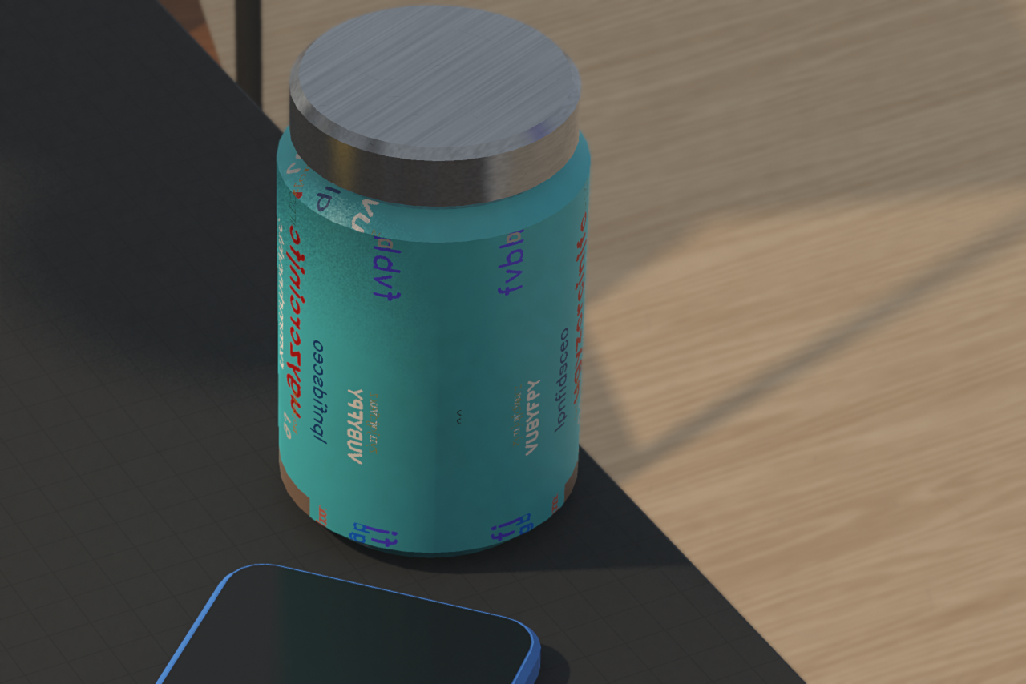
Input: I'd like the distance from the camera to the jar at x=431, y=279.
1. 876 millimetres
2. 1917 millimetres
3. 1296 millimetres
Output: 1
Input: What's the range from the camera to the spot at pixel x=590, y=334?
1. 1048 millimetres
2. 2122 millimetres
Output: 2
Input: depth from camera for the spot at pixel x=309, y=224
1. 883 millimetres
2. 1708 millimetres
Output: 1
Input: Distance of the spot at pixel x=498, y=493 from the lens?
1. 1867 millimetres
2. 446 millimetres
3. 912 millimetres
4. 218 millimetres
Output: 3
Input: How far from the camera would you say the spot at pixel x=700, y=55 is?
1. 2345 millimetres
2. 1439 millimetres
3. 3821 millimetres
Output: 1
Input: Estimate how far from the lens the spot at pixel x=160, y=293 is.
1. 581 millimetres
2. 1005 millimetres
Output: 2
